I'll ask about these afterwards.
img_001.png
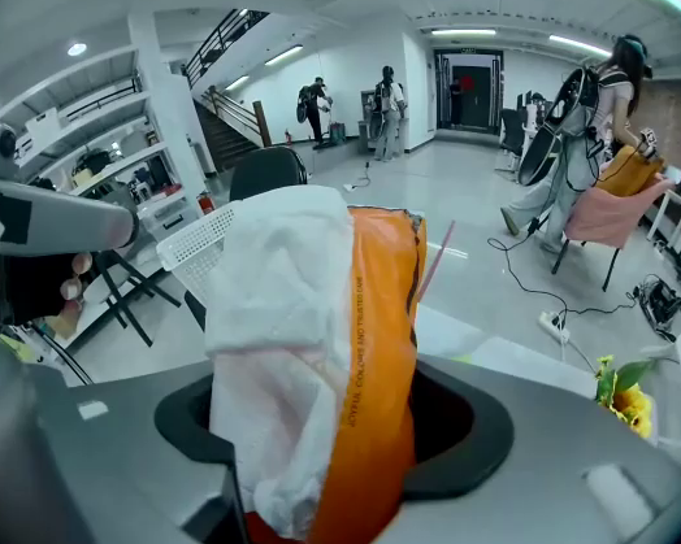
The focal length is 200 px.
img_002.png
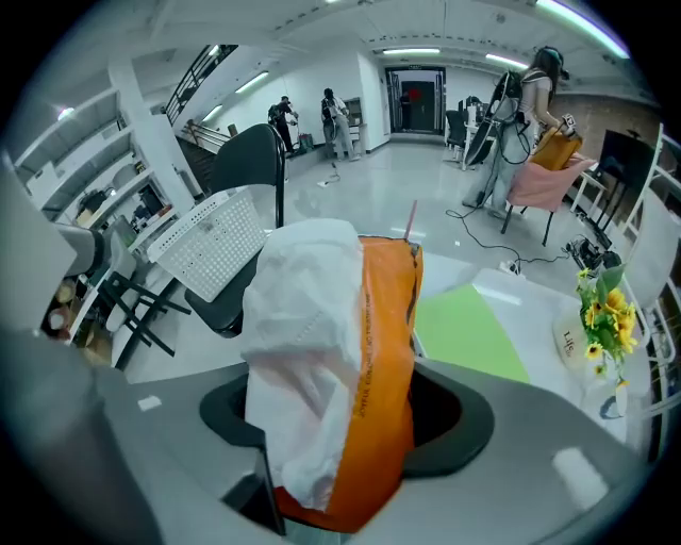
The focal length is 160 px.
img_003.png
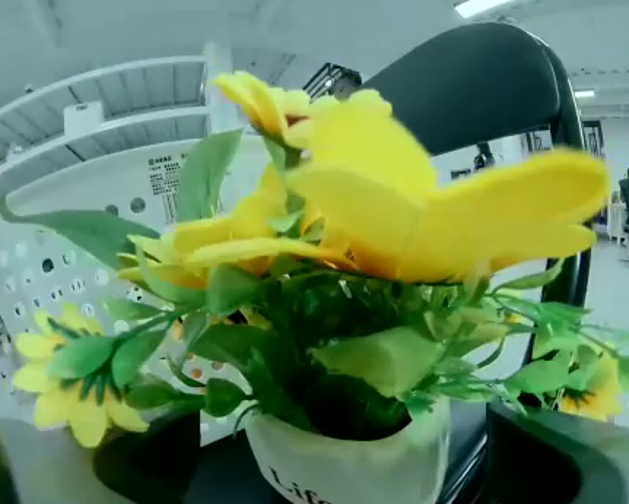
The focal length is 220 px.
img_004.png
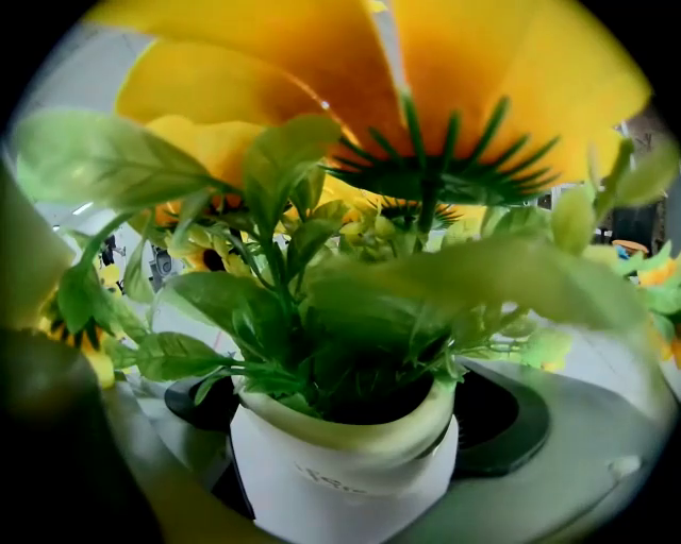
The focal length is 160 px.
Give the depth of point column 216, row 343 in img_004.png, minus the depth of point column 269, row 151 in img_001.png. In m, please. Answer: 0.330 meters
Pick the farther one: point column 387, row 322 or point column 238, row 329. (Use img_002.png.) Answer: point column 238, row 329
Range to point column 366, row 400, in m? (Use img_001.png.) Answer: about 0.069 meters
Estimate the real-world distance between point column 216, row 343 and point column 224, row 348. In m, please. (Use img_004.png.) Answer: about 0.128 meters
